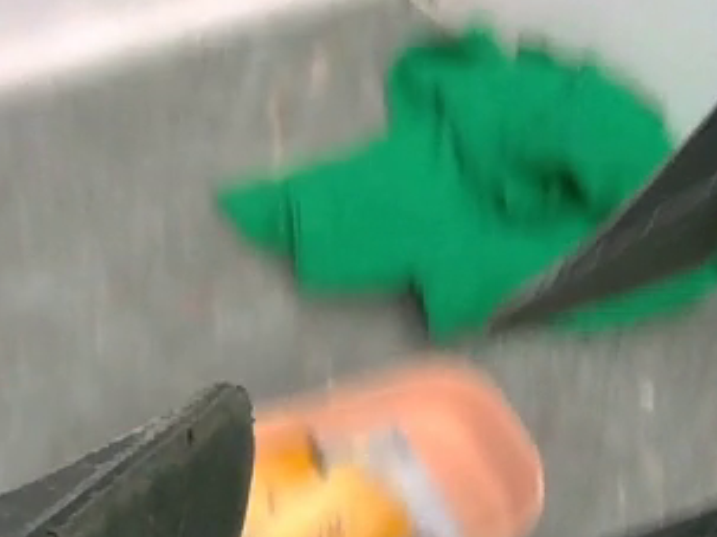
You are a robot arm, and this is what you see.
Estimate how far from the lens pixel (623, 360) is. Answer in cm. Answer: 61.6 centimeters
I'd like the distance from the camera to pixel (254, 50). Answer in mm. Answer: 728 millimeters
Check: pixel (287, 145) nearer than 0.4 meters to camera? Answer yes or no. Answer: no
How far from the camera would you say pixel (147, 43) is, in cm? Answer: 70.7 centimeters
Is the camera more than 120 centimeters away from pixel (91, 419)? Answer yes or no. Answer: no
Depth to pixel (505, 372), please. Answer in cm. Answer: 59.0 centimeters
